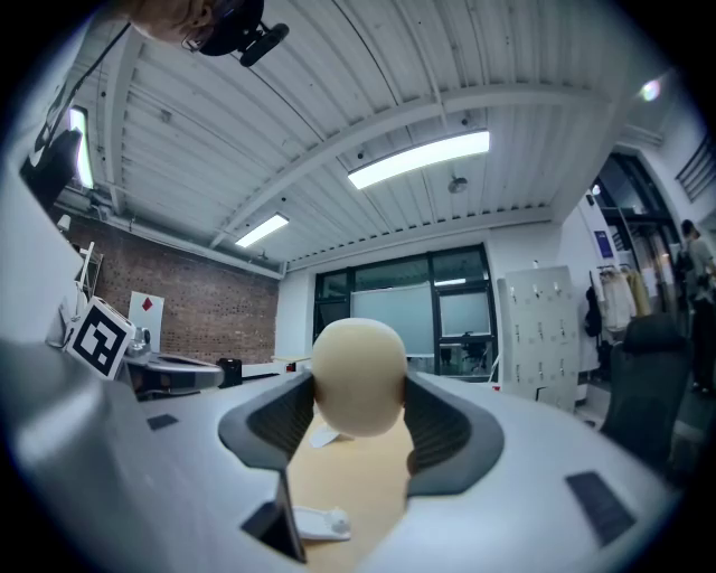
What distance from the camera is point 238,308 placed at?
3065 millimetres

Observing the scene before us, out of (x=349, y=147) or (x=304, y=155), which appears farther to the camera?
(x=304, y=155)

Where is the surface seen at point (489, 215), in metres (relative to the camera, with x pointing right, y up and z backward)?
(1.910, 1.114, -2.030)

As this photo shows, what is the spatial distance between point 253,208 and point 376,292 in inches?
92.81

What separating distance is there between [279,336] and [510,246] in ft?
15.528

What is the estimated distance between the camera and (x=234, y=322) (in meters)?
2.940

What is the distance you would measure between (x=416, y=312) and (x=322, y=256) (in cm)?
211.7

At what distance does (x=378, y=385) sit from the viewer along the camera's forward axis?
3.28 inches

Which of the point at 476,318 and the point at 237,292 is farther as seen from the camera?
the point at 237,292

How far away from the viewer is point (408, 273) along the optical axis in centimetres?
292.3

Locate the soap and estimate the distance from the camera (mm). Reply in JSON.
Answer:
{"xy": [359, 376], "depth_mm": 84}

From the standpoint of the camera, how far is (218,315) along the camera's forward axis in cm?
267.9

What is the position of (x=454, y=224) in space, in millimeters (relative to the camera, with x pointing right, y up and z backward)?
(1427, 1003, -2277)

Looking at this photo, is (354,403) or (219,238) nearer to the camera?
(354,403)

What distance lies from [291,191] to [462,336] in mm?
3073

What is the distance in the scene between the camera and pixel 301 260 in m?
3.644

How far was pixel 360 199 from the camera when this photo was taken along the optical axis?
1.996 m

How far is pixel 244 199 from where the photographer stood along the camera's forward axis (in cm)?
179.3
